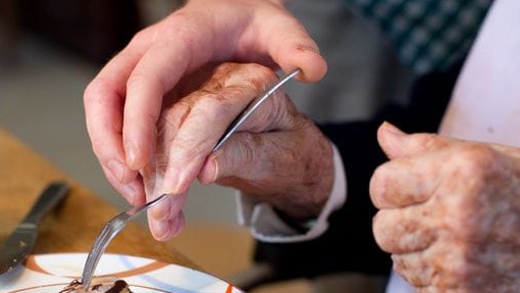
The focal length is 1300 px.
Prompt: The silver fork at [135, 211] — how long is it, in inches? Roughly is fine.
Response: 7 inches

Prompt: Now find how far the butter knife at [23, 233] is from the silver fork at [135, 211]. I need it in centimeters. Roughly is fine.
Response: 12 centimeters

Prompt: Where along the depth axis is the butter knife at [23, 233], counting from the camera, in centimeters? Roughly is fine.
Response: 89 centimeters

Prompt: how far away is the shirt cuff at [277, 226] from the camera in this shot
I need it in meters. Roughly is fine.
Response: 0.96 meters

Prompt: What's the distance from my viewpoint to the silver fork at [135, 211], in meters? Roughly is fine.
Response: 0.81 meters

